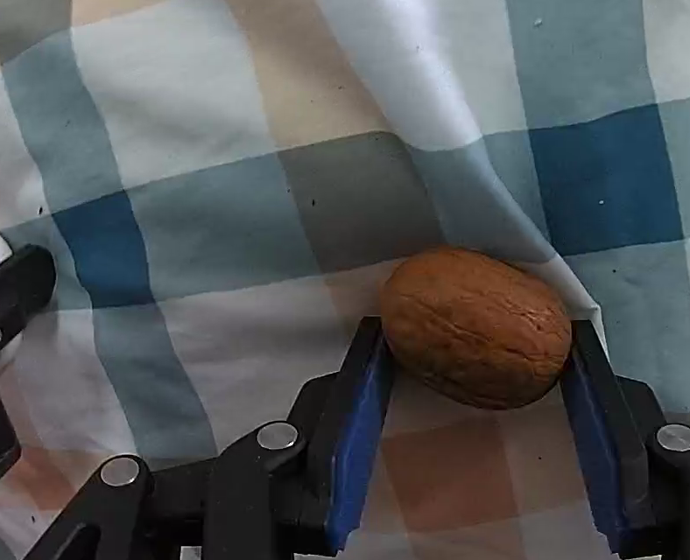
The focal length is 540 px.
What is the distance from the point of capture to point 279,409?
0.122 m

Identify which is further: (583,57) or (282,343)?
(282,343)

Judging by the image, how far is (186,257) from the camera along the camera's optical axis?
11.7 cm

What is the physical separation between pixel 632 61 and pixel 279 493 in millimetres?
93

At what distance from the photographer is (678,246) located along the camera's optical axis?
9.0cm

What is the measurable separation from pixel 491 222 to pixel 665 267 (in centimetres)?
3.7

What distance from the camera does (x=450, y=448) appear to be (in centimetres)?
11.8

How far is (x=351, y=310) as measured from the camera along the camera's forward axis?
0.369ft

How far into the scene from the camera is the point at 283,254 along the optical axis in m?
0.112

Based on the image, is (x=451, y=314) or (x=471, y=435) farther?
(x=471, y=435)

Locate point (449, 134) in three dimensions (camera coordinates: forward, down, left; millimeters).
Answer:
(96, -27, -19)

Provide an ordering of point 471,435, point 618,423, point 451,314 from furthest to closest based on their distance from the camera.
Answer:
1. point 471,435
2. point 451,314
3. point 618,423

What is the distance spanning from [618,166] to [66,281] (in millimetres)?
131

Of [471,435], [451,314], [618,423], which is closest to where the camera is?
[618,423]

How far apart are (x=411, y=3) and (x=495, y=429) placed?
9.0 cm

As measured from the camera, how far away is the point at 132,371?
5.06 inches

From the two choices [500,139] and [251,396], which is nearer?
[500,139]

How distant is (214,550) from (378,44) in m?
0.085

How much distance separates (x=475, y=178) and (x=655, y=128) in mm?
36

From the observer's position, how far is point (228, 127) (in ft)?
0.349

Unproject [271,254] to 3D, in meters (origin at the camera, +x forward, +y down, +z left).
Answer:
(0.112, -0.005, 0.015)

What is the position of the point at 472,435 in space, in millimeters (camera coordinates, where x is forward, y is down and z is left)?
(116, 35, -27)

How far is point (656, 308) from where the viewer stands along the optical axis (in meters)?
0.096
